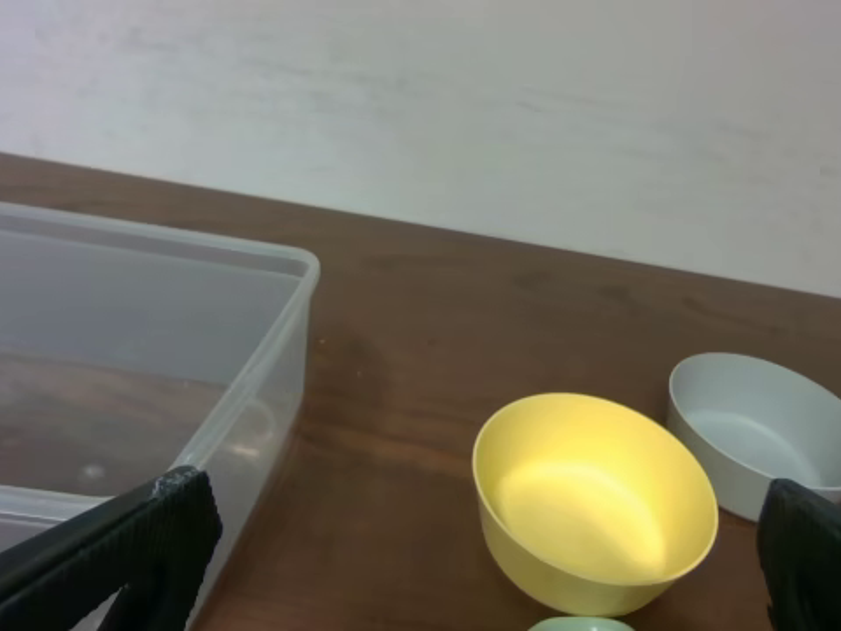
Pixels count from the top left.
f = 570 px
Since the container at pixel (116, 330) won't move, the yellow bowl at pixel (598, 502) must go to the left in the image to meet it.
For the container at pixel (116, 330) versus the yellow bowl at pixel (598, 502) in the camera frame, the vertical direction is up.
